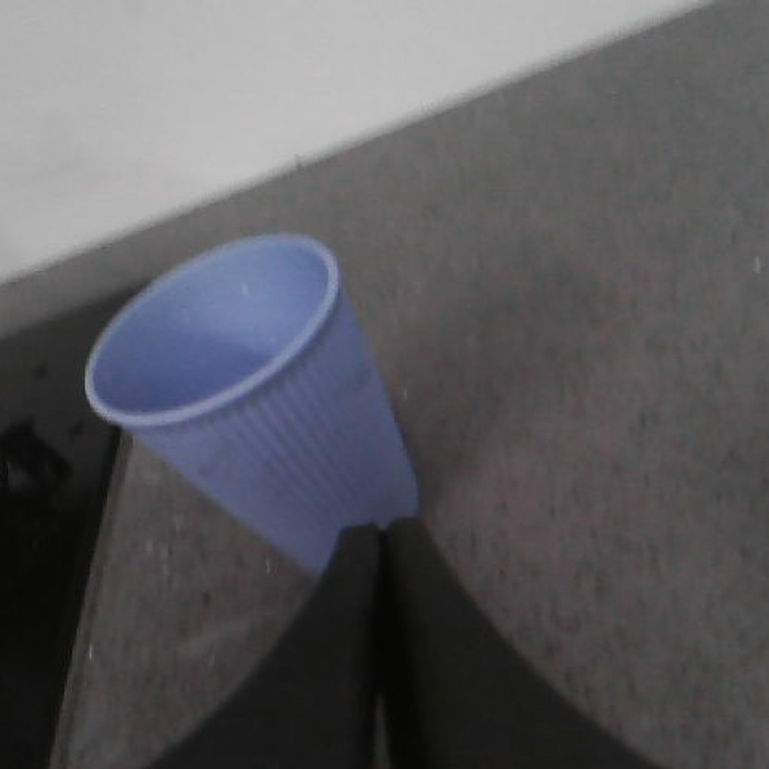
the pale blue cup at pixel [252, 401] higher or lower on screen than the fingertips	higher
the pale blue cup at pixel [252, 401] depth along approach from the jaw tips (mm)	87
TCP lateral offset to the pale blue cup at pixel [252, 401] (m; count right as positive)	-0.034
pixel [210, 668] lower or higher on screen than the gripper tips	lower
